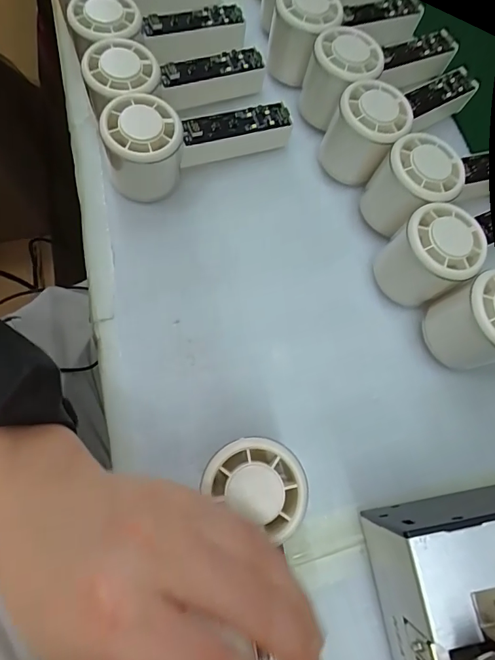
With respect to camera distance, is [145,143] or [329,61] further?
[329,61]

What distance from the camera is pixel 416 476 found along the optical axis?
28.1cm

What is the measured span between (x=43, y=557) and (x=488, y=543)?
0.200 meters

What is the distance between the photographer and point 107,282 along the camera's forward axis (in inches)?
12.76

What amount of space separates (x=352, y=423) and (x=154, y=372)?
0.146 meters

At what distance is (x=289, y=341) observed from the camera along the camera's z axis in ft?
1.039

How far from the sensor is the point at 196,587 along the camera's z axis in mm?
155

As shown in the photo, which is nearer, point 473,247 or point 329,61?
point 473,247

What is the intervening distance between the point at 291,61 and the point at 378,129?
0.401 ft

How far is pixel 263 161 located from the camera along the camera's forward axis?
0.376 meters

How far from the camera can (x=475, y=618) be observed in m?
0.193

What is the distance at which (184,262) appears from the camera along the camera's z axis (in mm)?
328

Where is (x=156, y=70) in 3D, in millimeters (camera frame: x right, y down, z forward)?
(-70, -198, 323)

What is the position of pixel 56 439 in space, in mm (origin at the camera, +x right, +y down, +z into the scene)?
(-97, 56, 215)

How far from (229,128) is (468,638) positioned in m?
0.345

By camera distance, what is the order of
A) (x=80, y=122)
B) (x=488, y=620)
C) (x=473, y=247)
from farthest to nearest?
1. (x=80, y=122)
2. (x=473, y=247)
3. (x=488, y=620)

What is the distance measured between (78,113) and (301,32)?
0.205m

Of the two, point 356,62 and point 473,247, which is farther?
point 356,62

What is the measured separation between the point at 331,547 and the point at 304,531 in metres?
0.019

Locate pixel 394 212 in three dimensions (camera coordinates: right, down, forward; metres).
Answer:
(0.111, -0.089, 0.318)

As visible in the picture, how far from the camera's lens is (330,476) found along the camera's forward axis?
0.945ft

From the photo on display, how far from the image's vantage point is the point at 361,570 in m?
0.266

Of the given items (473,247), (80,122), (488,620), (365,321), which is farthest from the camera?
(80,122)
